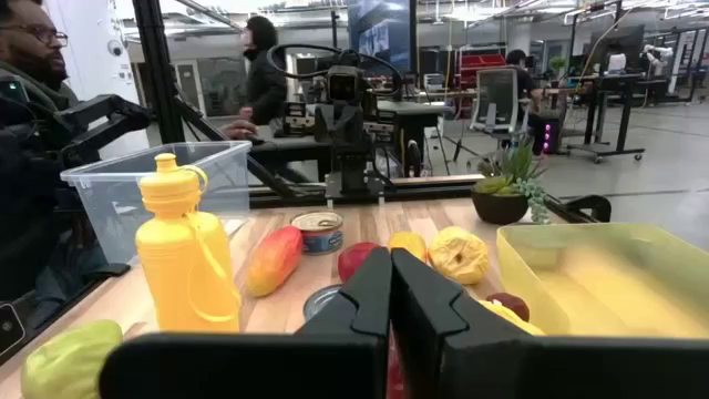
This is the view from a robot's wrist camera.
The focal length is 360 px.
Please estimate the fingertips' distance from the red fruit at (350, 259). Measured at the fingertips, my distance to the red fruit at (350, 259) is 0.316 m.
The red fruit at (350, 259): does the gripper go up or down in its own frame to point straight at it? For pointing at the red fruit at (350, 259), the required vertical shift in the tool frame is down.
